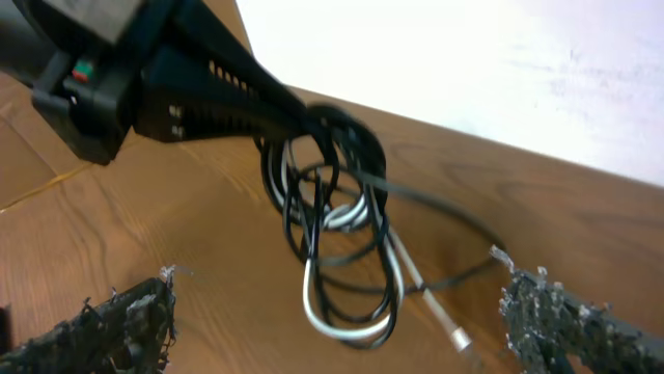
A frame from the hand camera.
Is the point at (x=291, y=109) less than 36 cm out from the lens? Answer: Yep.
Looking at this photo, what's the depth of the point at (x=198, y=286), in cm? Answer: Measured from the camera, the point at (x=198, y=286) is 47.4 cm away.
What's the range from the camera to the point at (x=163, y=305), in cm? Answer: Measured from the camera, the point at (x=163, y=305) is 9.3 cm away.
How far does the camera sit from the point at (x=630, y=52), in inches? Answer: The point at (x=630, y=52) has a depth from the camera of 15.3 in.
